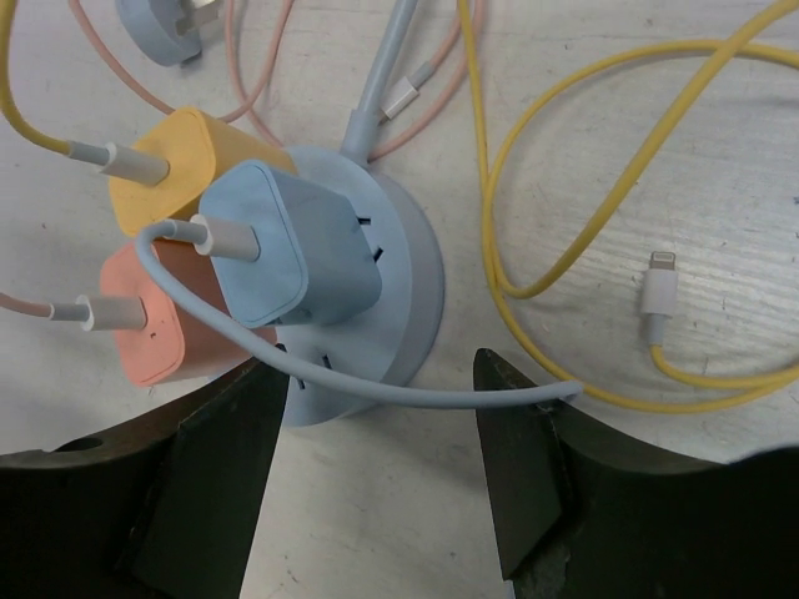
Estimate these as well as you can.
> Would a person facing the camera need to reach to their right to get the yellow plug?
yes
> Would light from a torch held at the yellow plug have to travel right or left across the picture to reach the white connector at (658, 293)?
right
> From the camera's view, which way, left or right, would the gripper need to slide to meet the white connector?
right
